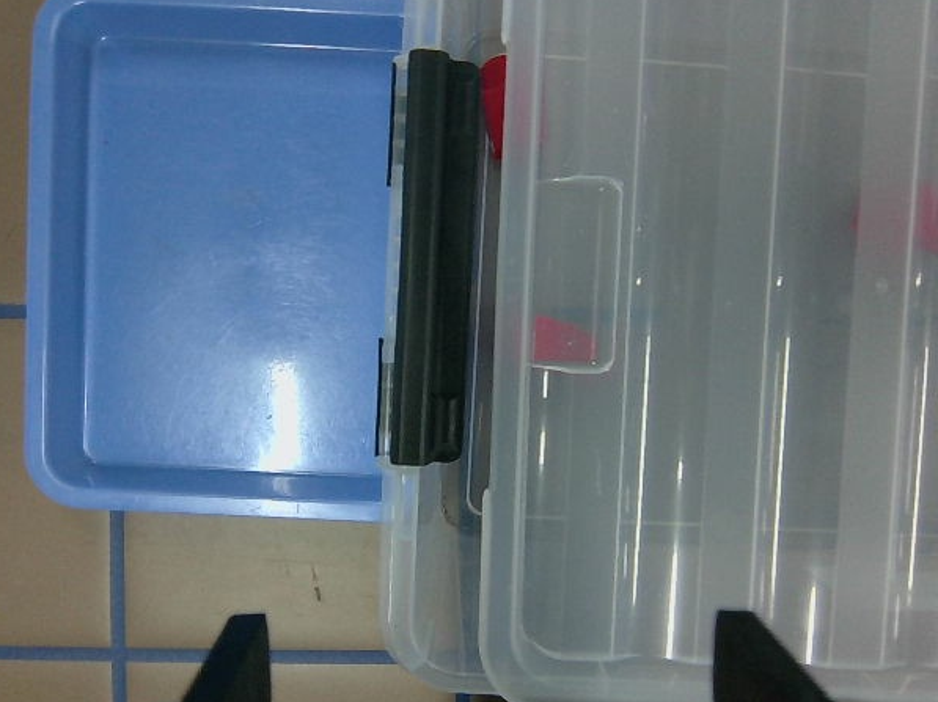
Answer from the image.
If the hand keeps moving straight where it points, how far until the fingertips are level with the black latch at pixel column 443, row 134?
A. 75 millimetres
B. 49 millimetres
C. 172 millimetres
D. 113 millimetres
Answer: C.
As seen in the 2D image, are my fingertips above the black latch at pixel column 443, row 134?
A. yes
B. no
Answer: B.
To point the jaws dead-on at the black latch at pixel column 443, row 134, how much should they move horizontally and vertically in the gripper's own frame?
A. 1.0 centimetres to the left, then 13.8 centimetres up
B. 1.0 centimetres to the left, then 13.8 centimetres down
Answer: A.
